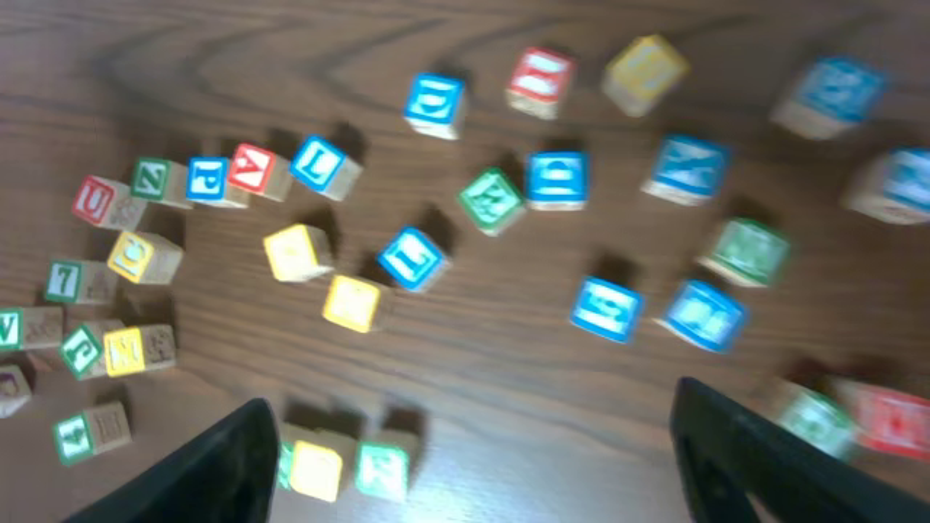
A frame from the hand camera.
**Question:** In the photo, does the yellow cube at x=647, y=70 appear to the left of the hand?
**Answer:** no

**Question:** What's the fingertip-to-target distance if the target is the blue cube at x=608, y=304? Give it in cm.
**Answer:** 19.8 centimetres

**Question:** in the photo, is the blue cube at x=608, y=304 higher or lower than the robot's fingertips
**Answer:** higher

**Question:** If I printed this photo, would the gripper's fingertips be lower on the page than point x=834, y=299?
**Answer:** yes

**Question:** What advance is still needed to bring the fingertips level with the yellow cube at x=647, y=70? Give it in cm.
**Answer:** 22.9 centimetres

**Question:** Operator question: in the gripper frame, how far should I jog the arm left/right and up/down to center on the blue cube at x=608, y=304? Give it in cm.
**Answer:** 8.5 centimetres right, 6.6 centimetres down

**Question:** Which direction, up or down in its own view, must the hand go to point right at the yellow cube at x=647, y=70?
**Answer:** up

